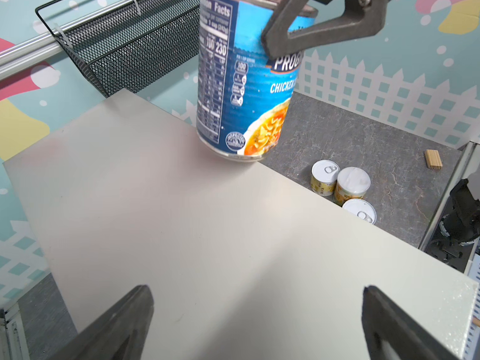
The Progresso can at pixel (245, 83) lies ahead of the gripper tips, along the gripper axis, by 0.099 meters.
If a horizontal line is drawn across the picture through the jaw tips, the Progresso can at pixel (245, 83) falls above it.
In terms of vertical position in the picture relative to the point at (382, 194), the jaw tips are further down.
